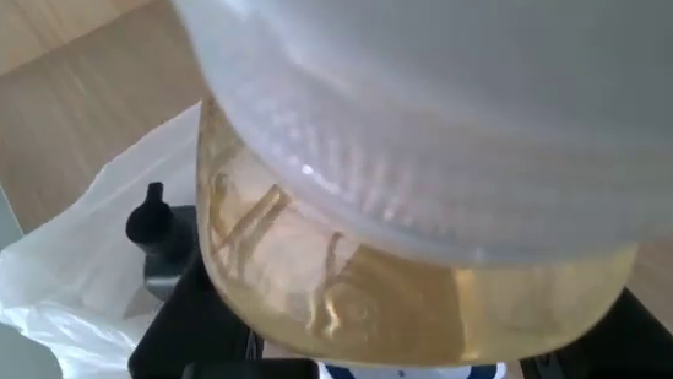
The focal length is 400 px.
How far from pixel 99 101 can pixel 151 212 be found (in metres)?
0.343

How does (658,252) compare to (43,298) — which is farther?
(658,252)

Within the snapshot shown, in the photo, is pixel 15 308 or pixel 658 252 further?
pixel 658 252

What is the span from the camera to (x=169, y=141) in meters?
0.377

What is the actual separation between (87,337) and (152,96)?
34.3 centimetres

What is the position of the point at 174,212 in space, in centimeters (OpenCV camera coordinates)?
(-10.9, 1.6, 27.1)

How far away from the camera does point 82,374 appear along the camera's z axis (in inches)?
11.22

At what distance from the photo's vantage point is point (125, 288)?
13.44 inches

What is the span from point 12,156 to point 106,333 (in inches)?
13.53

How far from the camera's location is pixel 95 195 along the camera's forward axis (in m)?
0.331

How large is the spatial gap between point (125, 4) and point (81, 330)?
525mm

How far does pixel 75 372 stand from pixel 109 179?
0.150 metres

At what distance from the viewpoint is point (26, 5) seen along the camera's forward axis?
52.1cm

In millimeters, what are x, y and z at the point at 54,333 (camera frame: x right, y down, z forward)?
(-181, 92, 256)

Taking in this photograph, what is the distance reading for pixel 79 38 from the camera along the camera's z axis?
0.586m

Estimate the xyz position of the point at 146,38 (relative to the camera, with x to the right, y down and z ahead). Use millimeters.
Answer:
(-277, -220, 583)

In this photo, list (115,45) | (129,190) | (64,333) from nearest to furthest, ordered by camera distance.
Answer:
1. (64,333)
2. (129,190)
3. (115,45)

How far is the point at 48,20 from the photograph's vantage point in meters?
0.547

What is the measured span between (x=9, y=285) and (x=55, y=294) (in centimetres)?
3.0

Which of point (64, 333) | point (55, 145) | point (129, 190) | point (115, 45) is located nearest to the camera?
point (64, 333)

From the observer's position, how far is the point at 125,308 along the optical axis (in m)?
0.342

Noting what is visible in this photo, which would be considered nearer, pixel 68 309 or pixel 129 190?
pixel 68 309

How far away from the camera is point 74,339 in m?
0.257
